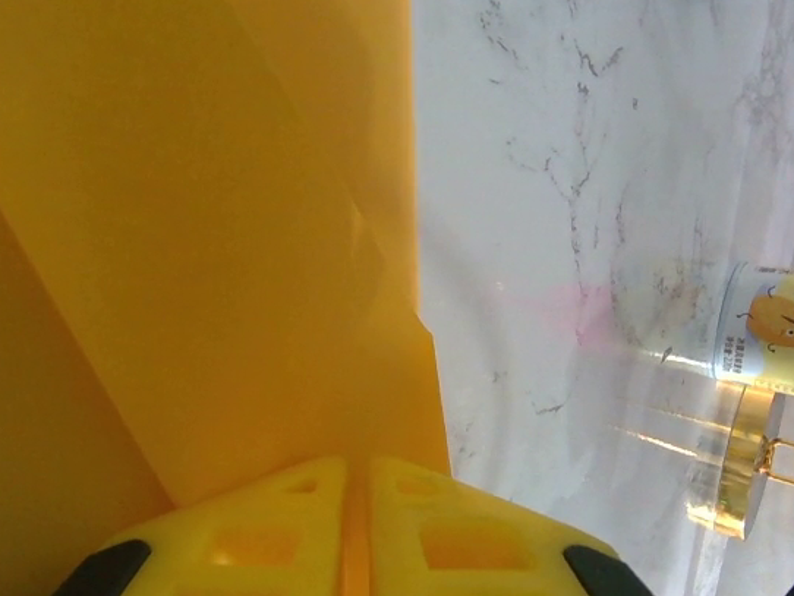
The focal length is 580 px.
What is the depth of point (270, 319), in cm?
8.0
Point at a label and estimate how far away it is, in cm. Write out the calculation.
Position in the image: (768, 346)
Edge pixels: (766, 387), (777, 269)
Span in pixels = √((777 − 766)² + (387 − 269)²) = 119 px
Real span ≈ 6.8 cm
Depth = focal length × real span / span in pixels = 580 × 6.8 / 119 = 33.1 cm
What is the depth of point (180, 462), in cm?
7.4
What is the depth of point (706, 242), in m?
0.27
